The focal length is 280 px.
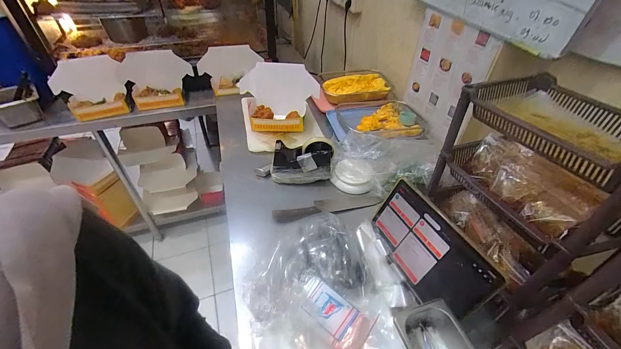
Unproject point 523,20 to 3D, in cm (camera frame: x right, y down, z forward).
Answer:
(46.1, -33.3, 60.1)

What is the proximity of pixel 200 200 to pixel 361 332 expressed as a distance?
1.458 meters

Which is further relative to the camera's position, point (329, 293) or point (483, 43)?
point (483, 43)

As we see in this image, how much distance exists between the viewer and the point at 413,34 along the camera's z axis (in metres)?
1.066

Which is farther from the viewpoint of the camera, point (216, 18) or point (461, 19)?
point (216, 18)

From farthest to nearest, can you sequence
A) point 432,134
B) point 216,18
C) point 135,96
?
point 216,18 > point 135,96 > point 432,134

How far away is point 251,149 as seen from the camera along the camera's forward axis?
3.012 feet

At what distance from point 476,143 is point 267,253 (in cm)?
51.1

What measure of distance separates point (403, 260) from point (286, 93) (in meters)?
0.809

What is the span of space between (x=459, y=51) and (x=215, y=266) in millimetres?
1519

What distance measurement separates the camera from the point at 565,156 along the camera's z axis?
387 mm

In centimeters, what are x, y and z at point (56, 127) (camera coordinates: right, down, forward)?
(-102.0, -18.9, 111.9)

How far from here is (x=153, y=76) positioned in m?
1.195

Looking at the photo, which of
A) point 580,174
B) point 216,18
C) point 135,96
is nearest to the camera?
point 580,174

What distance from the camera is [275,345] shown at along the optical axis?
47.0 centimetres

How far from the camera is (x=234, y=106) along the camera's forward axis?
116.5cm

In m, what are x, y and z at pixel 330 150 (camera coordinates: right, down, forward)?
(0.052, -0.064, 0.732)

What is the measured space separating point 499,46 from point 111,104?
1346 millimetres

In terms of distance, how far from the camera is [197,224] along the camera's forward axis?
1832 mm

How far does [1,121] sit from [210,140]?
1184 mm

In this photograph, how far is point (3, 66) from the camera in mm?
1028

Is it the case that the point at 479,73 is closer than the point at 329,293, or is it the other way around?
the point at 329,293

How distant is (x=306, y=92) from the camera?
1.069 meters
